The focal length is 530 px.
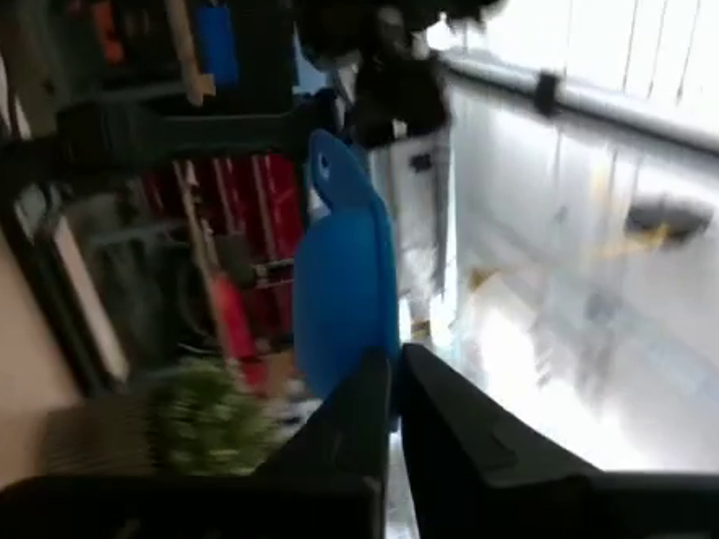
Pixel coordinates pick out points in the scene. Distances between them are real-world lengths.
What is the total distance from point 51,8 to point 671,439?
4.199m

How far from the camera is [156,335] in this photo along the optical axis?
12.445 ft

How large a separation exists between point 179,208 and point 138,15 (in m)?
1.188

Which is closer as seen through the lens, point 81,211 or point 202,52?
point 202,52

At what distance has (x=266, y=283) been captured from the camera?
455.6 centimetres

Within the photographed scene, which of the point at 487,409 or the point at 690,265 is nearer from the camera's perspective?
the point at 487,409

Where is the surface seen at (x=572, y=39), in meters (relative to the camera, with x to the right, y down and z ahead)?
(1.164, -1.262, 2.939)

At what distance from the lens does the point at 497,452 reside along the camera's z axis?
6.3 centimetres

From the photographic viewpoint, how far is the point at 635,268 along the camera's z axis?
299.6 cm

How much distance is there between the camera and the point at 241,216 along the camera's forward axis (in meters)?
4.162

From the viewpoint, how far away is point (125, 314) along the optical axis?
3.596 m

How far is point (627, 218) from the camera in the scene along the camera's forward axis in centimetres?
290.9

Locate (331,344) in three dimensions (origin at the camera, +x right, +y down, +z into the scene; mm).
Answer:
(-6, 16, 110)

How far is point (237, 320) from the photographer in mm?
3507

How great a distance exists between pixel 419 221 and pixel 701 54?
9.374ft

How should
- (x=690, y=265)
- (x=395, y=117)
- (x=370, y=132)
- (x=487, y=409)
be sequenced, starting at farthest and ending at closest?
(x=690, y=265) → (x=370, y=132) → (x=395, y=117) → (x=487, y=409)

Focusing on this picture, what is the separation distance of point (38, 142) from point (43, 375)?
0.248m

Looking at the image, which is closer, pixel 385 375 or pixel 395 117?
pixel 385 375

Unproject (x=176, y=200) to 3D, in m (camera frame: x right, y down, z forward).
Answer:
(-1.266, -0.474, 3.554)

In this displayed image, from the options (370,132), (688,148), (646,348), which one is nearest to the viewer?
(370,132)

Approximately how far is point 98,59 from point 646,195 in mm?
3148

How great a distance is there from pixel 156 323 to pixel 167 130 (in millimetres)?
3499

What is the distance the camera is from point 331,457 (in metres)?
0.061
